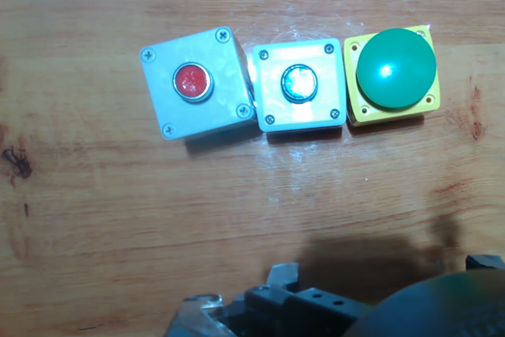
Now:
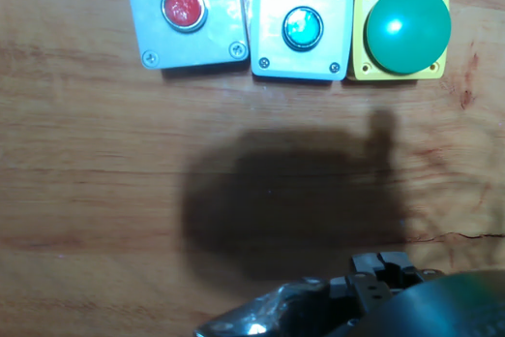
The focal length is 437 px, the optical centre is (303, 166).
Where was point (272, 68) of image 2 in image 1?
[277, 123]
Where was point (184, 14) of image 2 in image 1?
[193, 86]
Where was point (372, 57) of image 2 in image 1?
[368, 99]
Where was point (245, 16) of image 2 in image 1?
[248, 83]
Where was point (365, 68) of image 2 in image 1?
[364, 110]
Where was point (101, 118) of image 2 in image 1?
[136, 198]
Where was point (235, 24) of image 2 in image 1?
[240, 90]
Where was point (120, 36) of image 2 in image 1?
[148, 123]
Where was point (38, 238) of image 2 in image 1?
[85, 322]
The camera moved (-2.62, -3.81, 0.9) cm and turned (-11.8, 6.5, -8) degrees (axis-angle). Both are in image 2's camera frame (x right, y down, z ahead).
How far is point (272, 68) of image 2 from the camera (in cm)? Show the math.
Match in image 1: (277, 123)
Lens distortion: small
With the camera's turn undone = (277, 123) rotated by (11.8, -6.5, 8) degrees = (238, 21)
Parallax in y = 21 - 68 = -47 px
Pixels from centre = 21 - 166 = -145 px
Depth = (focal length * move down - pixels from centre * move ahead) / parallax = (437 * (-3.81) - (-145) * 0.9) / (-47) = (-1664.97 - (-130.5)) / (-47) = -1534.47 / (-47) = 32.6 cm
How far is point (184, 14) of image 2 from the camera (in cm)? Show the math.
Match in image 1: (193, 86)
Lens distortion: small
With the camera's turn undone = (193, 86) rotated by (11.8, -6.5, 8) degrees = (149, -37)
Parallax in y = -37 - 14 = -51 px
Pixels from centre = -37 - 166 = -203 px
Depth = (focal length * move down - pixels from centre * move ahead) / parallax = (437 * (-3.81) - (-203) * 0.9) / (-51) = (-1664.97 - (-182.7)) / (-51) = -1482.27 / (-51) = 29.1 cm
